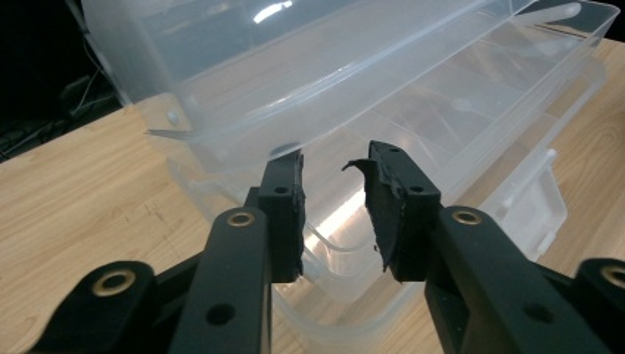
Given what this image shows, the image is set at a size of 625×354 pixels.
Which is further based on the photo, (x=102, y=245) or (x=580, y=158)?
(x=580, y=158)

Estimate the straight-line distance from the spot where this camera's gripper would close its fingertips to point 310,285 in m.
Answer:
0.17

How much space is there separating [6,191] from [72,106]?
1582 millimetres

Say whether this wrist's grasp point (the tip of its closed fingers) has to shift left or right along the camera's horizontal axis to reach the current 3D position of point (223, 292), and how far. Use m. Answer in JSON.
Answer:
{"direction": "left", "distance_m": 0.026}

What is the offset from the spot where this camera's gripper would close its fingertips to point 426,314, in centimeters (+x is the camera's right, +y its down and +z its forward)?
(7.6, 10.1, 12.8)

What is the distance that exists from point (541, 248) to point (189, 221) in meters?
0.29

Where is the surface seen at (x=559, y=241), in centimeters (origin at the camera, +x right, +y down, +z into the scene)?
(21.0, 5.4, 27.0)

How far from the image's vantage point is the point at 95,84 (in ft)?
5.62

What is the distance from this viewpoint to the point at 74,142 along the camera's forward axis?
406 mm

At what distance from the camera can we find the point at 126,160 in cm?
37.7

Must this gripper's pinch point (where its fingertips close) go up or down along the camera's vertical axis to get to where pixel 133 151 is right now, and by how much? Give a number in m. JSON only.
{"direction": "up", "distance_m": 0.034}

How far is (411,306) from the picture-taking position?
0.801ft

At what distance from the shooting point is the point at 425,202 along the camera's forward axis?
82mm

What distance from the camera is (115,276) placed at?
0.204 feet

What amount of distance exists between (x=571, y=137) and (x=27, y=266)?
1.850 feet

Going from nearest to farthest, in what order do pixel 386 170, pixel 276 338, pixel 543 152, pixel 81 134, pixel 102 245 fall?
pixel 386 170
pixel 543 152
pixel 276 338
pixel 102 245
pixel 81 134

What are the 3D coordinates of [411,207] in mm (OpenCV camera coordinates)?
(26, 8, 83)

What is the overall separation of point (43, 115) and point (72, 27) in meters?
0.42

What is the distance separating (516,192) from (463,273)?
0.15m

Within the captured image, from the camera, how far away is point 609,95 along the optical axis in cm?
39.5

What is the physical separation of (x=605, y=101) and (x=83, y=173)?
0.63 meters

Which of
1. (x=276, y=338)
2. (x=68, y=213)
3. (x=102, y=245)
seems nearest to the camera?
(x=276, y=338)

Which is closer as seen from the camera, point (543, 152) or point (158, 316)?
point (158, 316)

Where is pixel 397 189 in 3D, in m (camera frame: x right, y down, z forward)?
(0.024, 0.003, 0.089)

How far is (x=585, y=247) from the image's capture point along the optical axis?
26.5 centimetres

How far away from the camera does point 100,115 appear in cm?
155.4

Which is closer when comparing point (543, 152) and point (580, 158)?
point (543, 152)
